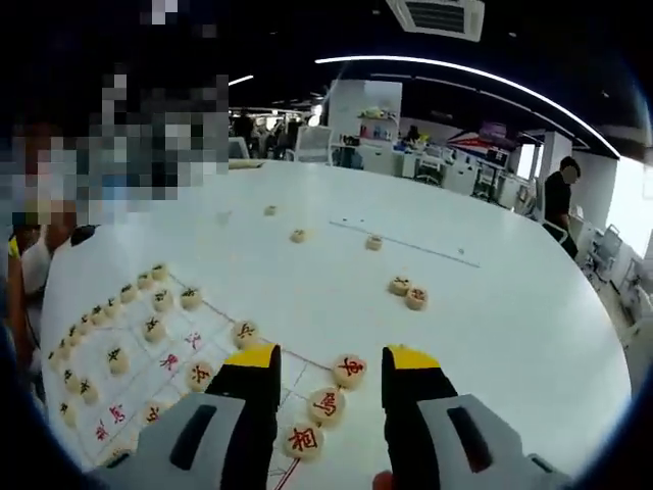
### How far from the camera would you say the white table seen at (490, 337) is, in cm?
~17.8cm

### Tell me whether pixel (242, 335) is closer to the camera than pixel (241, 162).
yes

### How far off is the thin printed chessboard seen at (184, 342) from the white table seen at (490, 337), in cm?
~32.4cm

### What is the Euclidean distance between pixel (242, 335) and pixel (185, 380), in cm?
~7.2cm

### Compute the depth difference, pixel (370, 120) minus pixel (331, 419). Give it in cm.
~324.4cm

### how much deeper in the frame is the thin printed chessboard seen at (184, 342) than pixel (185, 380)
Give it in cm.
~3.3cm

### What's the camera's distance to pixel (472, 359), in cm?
~15.8cm

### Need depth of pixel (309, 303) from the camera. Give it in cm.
~22.7cm

